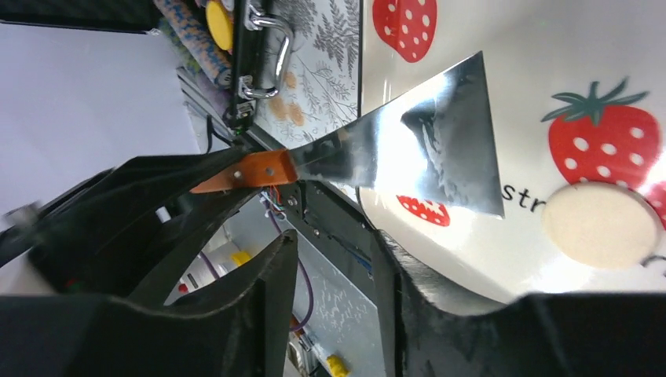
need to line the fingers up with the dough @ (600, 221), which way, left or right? right
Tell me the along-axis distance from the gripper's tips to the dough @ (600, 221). roughly 2.4 cm
